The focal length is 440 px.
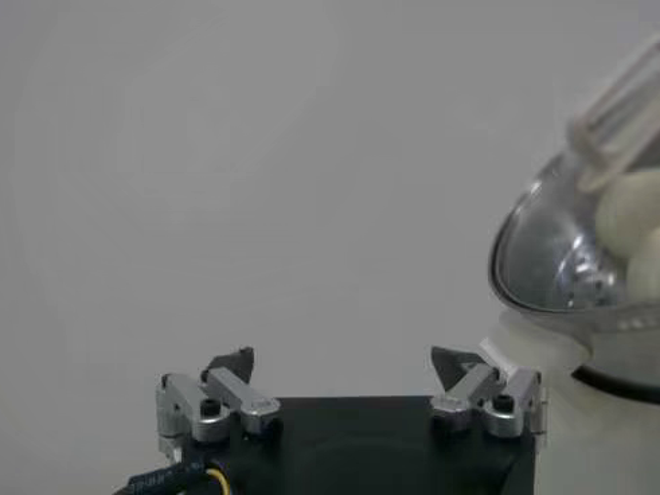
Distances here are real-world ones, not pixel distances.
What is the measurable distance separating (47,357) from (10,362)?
5.6cm

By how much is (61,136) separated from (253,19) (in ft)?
0.958

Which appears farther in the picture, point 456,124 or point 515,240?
point 456,124

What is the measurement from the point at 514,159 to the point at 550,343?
367 mm

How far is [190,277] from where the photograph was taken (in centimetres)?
60.3

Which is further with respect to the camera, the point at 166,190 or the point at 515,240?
the point at 166,190

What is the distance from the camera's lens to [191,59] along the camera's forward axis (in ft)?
1.843

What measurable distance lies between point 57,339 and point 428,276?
20.82 inches

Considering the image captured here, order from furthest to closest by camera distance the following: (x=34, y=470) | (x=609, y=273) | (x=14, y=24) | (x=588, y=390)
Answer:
1. (x=34, y=470)
2. (x=14, y=24)
3. (x=609, y=273)
4. (x=588, y=390)

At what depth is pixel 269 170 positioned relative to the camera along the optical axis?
584mm

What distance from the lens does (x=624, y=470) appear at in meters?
0.280

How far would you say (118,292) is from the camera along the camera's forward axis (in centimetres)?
60.2

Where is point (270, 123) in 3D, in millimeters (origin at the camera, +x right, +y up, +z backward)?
(-77, 160, -574)

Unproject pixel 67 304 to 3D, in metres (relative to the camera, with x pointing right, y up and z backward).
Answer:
(-0.366, -0.080, -0.602)

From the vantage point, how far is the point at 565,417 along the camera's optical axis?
1.051 ft

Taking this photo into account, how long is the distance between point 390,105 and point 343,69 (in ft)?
0.247

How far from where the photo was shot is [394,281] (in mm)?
614

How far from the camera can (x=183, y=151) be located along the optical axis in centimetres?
57.5

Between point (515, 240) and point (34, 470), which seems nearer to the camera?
point (515, 240)

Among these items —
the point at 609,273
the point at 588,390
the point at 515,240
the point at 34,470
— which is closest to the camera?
the point at 588,390

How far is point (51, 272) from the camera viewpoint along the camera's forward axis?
593 millimetres

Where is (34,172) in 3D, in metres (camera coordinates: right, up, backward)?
(-0.392, 0.099, -0.573)

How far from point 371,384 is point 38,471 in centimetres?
51.8
